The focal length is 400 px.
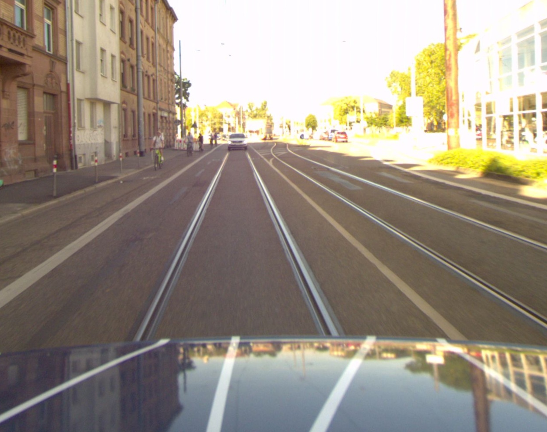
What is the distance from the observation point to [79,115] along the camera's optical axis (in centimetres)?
1802

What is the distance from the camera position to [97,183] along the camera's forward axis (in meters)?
13.2

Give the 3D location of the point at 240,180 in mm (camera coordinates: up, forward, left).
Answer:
(1262, 13825, 1212)

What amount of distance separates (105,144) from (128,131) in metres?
3.80

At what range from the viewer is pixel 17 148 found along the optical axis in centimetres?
1268

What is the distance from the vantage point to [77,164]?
17515mm

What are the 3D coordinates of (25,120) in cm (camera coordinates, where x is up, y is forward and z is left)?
(341, 1343, 908)

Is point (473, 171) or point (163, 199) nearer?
point (163, 199)

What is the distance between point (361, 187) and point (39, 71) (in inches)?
487

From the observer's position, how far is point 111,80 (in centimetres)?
2006

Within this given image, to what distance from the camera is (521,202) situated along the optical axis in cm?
882

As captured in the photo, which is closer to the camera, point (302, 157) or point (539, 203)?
point (539, 203)

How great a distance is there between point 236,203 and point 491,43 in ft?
67.1

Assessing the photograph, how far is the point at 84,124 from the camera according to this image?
18.4m

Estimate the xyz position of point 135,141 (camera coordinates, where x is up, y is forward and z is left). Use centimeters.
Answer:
(532, 2757, 1003)

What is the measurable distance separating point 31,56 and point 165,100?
26.3 metres

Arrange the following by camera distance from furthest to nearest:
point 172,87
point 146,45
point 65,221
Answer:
point 172,87 > point 146,45 > point 65,221

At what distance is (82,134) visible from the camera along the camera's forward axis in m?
18.0

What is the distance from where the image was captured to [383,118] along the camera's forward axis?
77.5 meters

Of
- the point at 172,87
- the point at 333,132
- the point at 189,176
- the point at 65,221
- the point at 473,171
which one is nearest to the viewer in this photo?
the point at 65,221

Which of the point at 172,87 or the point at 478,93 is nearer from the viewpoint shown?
the point at 478,93

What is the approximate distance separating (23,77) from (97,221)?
7.11 m

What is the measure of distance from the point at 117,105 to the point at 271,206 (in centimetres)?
1843
